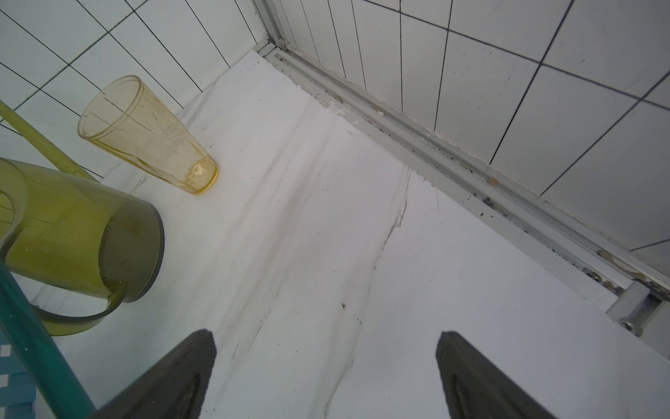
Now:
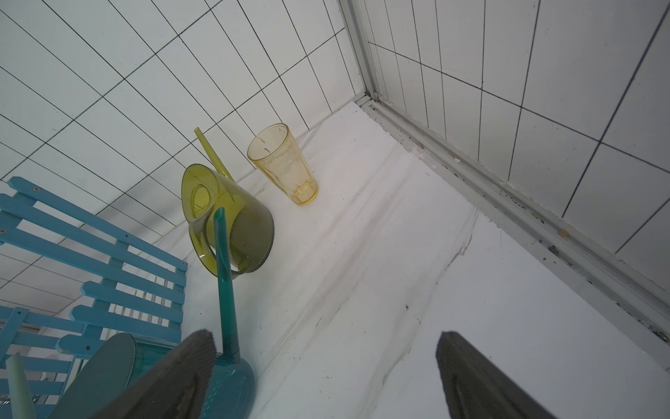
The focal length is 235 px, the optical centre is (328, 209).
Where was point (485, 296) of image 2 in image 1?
[429, 273]
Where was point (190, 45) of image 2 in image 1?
out of view
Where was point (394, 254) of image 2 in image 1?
[322, 240]
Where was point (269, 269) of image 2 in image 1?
[163, 289]
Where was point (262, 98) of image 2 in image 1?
[115, 47]
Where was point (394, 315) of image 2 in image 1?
[330, 318]
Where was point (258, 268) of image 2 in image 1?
[145, 292]
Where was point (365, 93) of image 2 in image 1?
[269, 40]
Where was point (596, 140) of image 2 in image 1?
[536, 62]
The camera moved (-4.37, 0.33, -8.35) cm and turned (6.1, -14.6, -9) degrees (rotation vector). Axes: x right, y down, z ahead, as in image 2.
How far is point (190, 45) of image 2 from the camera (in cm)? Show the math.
Same point in image 1: out of view, so can't triangulate
Estimated depth ≈ 46.5 cm
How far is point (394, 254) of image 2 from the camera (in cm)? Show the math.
Same point in image 1: (322, 240)
Lens distortion: small
Corrected for the turn = (322, 240) rotated by (-6.1, 14.6, 9) degrees = (376, 270)
Shift in x = 376 - 394 = -18 px
Pixels from centre = 376 - 328 = 48 px
Depth = (focal length * move right - pixels from centre * move ahead) / shift = (235 * (-4.37) - 48 * (-8.35)) / (-18) = (-1026.95 - (-400.8)) / (-18) = -626.15 / (-18) = 34.8 cm
